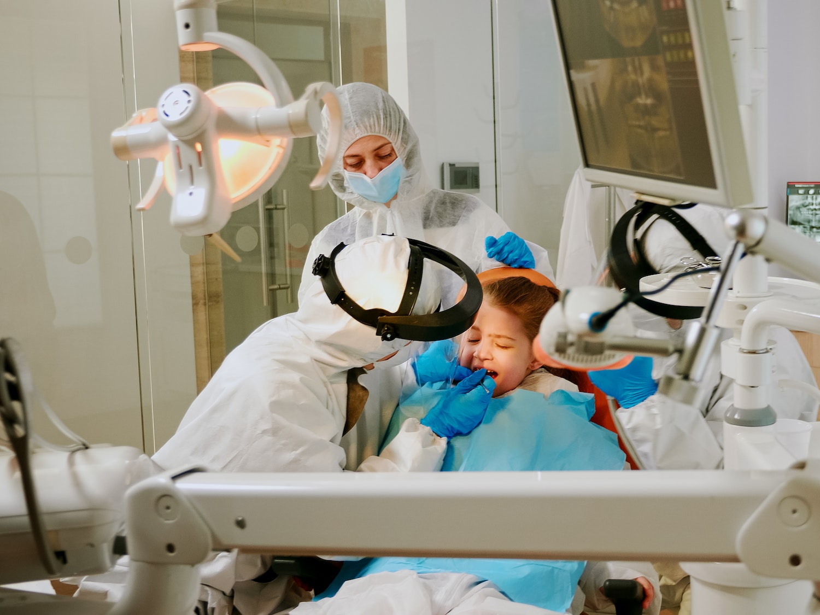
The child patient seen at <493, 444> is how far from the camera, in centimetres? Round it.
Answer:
222 cm.
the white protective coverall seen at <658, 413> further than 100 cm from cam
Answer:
Yes.
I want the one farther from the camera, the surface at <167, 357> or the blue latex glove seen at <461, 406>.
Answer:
The surface at <167, 357>.
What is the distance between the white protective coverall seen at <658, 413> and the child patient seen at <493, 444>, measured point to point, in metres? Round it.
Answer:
0.31 m.
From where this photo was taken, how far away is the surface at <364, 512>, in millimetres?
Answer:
1383 mm.
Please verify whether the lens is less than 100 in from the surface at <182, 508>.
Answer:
Yes.
